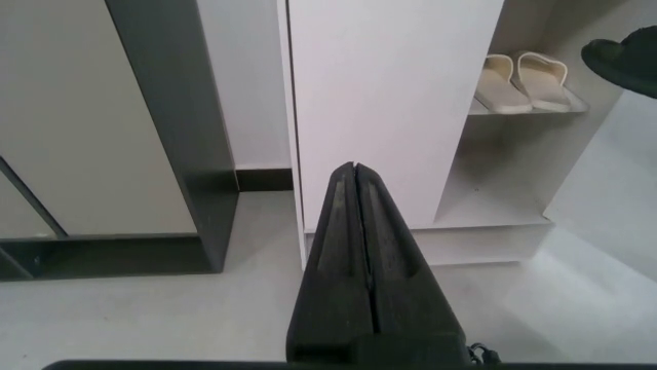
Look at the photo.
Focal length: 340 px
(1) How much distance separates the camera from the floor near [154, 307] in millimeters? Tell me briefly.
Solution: Somewhere near 797 mm.
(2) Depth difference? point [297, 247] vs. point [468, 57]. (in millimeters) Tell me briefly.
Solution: Looks like 432 mm.
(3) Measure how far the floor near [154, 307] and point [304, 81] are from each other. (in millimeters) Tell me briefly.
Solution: Best guess: 653 mm.
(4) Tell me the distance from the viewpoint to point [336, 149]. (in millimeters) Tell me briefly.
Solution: Maybe 580 mm.
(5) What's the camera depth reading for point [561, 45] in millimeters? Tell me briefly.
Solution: Estimated at 724 mm.
